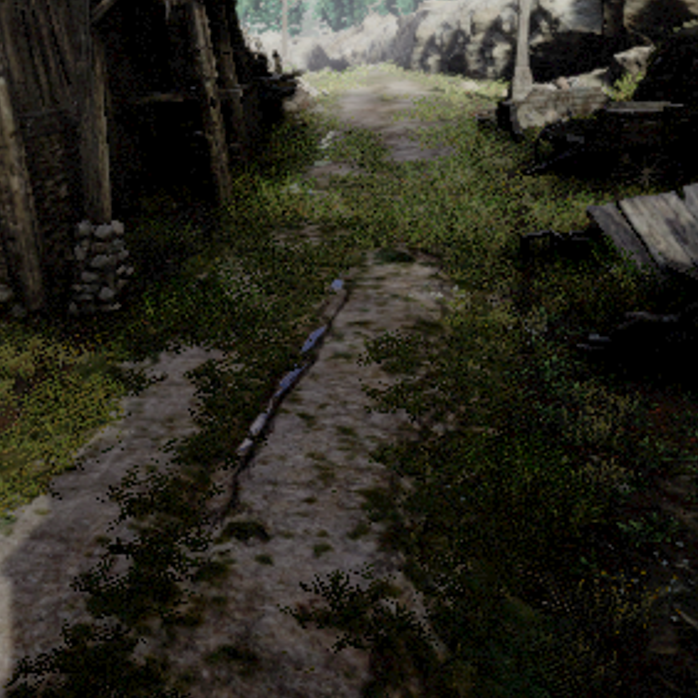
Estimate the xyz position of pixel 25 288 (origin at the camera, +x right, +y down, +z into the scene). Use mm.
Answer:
(-4624, -850, 10698)

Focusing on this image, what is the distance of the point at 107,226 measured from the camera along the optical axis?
34.0ft

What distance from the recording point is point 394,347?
369 inches

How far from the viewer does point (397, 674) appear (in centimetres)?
519

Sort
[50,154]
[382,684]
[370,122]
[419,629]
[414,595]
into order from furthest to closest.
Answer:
[370,122], [50,154], [414,595], [419,629], [382,684]

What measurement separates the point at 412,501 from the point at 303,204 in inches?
339

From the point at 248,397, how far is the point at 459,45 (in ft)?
121

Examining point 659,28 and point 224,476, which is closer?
point 224,476

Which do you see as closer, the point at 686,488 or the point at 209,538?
the point at 209,538

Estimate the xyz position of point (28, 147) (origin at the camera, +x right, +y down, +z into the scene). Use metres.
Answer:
(-4.91, -3.09, 11.24)

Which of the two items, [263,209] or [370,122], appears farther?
[370,122]

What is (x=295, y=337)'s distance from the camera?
9.42 meters

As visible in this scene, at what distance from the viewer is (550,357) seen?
30.8 feet

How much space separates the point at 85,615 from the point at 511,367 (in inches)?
213

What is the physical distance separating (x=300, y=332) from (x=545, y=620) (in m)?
4.81

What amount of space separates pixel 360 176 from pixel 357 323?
789 centimetres

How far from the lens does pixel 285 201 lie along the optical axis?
48.1 ft

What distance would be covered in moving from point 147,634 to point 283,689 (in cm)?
100

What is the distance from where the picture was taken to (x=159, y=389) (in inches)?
330

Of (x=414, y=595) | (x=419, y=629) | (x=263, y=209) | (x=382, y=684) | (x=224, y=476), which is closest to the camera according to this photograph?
(x=382, y=684)

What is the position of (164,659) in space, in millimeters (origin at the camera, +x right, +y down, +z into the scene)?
(-1199, 1946, 5167)

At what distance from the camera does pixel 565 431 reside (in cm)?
792

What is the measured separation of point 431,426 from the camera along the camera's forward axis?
308 inches
